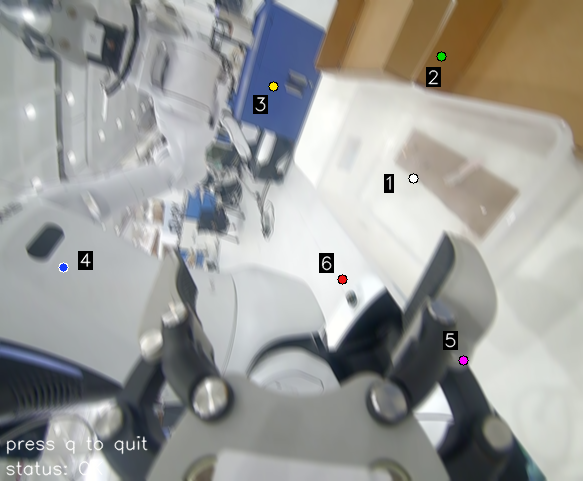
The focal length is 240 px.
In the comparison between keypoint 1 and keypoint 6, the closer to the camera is keypoint 1.
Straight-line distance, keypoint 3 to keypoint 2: 120 cm.
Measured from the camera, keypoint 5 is 7 cm away.
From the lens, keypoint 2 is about 28 cm away.
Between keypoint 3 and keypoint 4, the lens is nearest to keypoint 4.
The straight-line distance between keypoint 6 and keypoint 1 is 121 cm.
